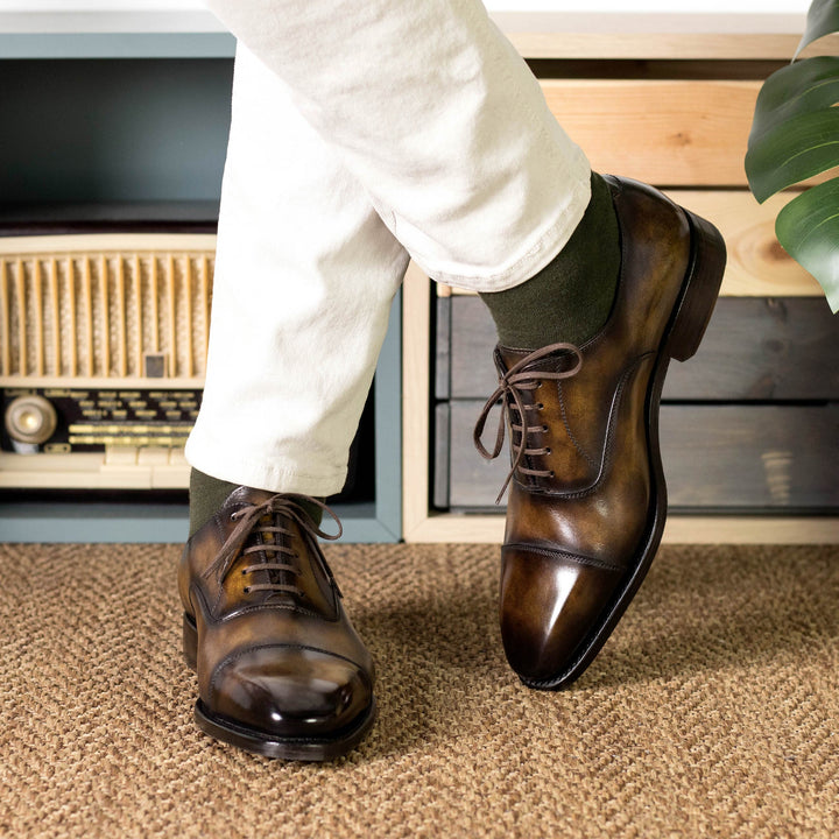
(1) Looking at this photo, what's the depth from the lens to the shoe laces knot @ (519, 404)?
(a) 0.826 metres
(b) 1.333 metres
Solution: a
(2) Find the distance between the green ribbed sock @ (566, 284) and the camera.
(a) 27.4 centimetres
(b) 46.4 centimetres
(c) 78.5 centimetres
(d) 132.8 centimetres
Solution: c
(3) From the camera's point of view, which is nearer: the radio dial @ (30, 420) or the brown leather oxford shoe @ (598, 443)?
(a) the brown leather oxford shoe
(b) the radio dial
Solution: a
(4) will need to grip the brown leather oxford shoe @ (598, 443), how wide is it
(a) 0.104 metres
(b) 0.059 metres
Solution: a
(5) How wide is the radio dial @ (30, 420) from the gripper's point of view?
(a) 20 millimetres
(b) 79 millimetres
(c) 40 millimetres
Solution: c
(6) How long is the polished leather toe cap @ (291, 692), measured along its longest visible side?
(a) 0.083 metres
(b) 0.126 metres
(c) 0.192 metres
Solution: a
